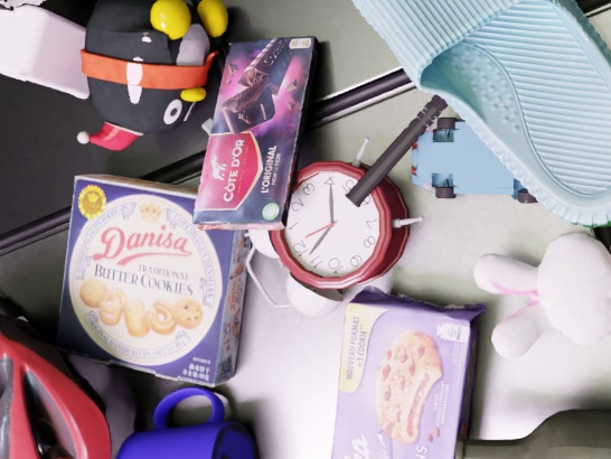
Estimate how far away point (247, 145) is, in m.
0.737
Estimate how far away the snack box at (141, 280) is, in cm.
80.2
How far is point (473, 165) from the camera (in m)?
0.697
